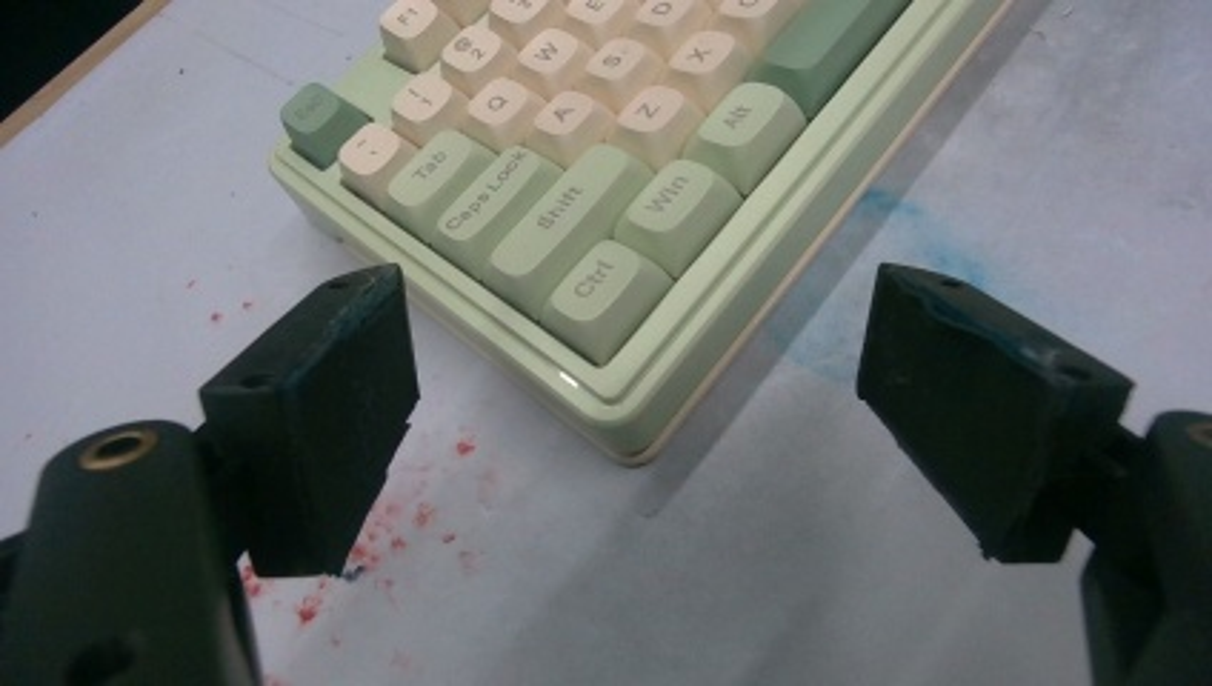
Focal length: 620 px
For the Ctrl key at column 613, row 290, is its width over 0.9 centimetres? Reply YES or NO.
YES
